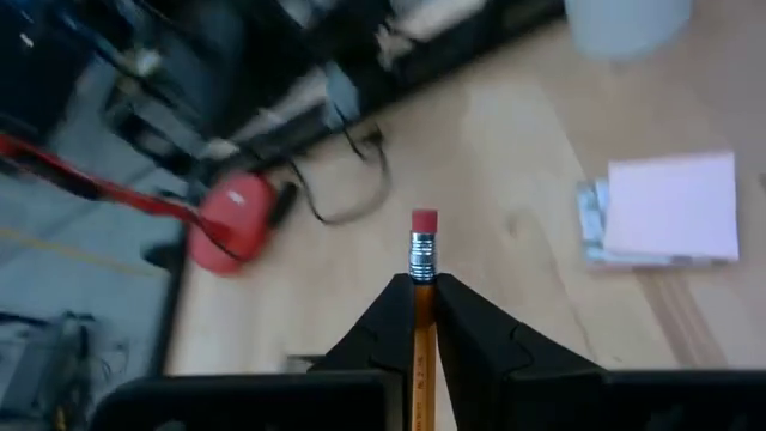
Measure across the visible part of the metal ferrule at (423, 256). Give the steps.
True size ≈ 1.2 cm
Edge pixels: (423, 234), (423, 281)
Size in pixels = 281 − 234 = 47 px
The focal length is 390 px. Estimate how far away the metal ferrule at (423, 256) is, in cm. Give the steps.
Distance = focal length × true size ÷ size in pixels = 390 × 1.2 ÷ 47 = 10.0 cm
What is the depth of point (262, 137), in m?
0.57
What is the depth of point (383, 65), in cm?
45.9
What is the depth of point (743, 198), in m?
0.25
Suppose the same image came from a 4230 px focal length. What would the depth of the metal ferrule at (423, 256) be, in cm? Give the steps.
Distance = focal length × true size ÷ size in pixels = 4230 × 1.2 ÷ 47 = 108.0 cm
